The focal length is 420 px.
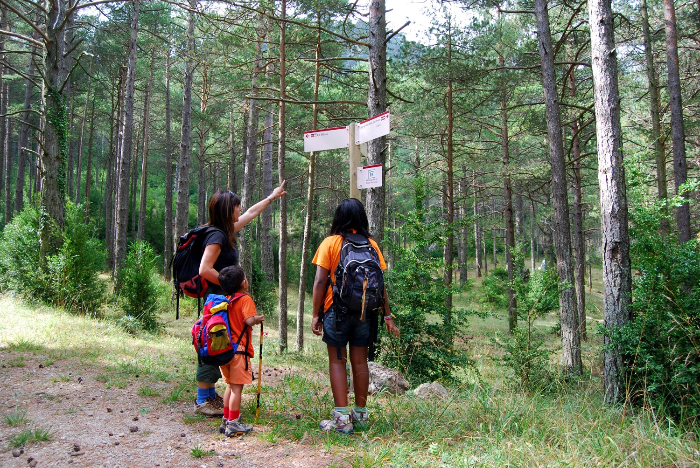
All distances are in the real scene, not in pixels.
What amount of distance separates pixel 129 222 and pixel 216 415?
3083 cm

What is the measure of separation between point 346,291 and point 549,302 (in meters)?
4.16

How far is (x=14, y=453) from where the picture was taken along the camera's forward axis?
2.75 metres

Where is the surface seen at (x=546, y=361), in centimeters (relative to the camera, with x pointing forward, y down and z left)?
(595, 180, -276)

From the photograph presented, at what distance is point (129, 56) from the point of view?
1158 cm

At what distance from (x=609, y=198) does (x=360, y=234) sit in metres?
3.40

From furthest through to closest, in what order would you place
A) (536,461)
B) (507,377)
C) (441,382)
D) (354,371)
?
(507,377)
(441,382)
(354,371)
(536,461)

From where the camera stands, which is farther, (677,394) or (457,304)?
(457,304)

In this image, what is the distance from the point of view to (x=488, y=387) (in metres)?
4.33

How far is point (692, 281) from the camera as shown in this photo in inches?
168

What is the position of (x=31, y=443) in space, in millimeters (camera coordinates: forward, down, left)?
(2941, 1457, 2218)

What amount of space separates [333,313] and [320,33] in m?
6.69

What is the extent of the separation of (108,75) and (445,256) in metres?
20.3

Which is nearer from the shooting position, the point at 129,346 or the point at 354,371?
the point at 354,371

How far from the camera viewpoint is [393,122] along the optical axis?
15.5m

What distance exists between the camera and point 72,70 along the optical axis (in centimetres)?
730

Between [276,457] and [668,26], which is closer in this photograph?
[276,457]

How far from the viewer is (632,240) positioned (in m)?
5.96

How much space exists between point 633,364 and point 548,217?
70.7 ft

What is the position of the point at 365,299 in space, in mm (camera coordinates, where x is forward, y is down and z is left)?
(3271, 511, -117)

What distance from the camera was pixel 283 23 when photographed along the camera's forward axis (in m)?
8.00

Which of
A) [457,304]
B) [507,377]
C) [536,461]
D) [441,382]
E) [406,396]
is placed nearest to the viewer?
[536,461]

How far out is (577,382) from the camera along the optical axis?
5.53 meters
